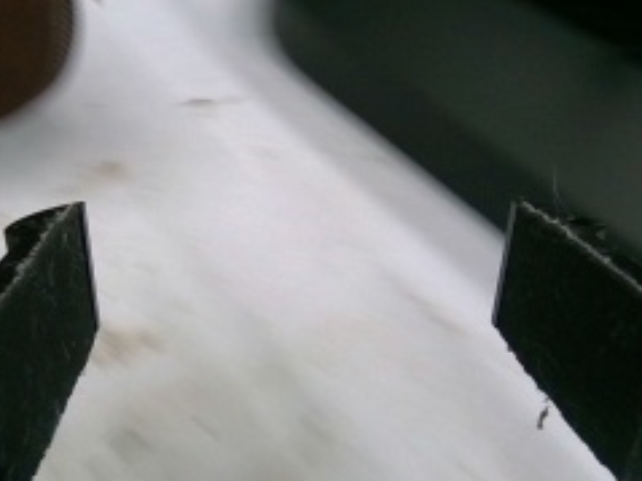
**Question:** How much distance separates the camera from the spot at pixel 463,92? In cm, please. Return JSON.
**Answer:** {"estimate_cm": 26.5}

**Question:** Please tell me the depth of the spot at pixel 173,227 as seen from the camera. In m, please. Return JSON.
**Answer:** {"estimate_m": 0.200}

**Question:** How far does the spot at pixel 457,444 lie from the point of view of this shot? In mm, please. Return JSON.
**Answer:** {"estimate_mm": 161}

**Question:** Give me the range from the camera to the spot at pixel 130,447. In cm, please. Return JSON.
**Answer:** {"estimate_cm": 14.9}

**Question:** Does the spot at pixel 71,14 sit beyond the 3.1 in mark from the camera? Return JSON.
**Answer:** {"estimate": true}

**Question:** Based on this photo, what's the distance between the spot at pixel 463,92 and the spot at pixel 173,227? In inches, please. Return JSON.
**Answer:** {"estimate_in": 5.6}

